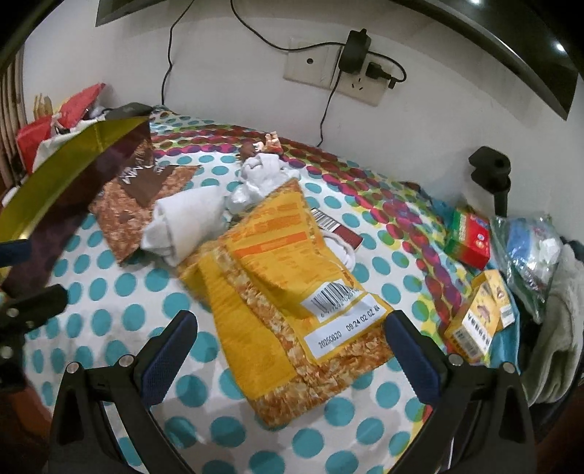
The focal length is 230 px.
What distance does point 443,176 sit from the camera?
0.333 meters

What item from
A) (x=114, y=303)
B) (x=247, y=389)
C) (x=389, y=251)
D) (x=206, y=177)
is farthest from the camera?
(x=206, y=177)

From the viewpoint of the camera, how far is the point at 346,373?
0.341ft

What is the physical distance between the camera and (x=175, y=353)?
0.081 meters

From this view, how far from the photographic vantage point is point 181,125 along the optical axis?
373mm

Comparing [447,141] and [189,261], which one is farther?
[447,141]

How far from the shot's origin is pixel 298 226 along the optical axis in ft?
0.450

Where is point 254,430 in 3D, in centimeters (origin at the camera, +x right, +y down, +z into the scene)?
(-2.5, 12.5, 11.4)

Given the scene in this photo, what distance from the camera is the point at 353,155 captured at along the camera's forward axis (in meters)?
0.377

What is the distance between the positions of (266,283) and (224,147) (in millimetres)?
299

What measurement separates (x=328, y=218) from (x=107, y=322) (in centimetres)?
25.6

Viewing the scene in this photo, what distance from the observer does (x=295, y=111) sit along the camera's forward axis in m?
0.351

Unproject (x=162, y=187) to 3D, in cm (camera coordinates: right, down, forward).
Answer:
(-12.8, -6.1, 19.2)

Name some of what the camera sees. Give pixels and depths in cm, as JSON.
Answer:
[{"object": "table", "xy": [110, 321], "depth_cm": 13.5}, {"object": "yellow bag", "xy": [292, 292], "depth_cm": 11.5}]

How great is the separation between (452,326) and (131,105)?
764 millimetres

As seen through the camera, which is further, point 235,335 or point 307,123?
point 307,123

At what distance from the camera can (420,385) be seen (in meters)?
0.064
